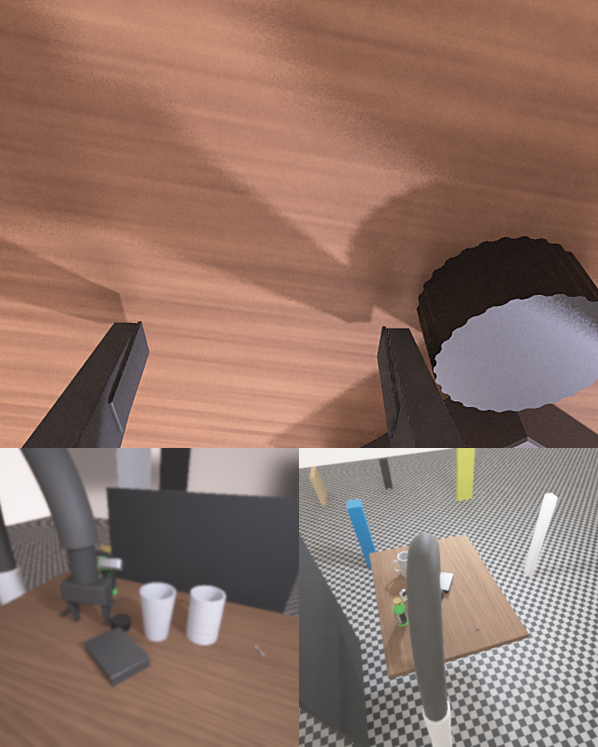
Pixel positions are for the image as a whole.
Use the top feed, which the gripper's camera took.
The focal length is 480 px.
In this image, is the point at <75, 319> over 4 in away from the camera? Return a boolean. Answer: true
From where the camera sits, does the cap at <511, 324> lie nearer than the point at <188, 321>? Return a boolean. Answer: true
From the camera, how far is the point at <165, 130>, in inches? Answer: approx. 4.2 in
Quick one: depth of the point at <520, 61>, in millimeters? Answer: approx. 99 mm
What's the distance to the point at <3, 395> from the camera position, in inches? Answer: approx. 6.6 in
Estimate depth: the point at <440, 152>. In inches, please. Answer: approx. 4.4 in
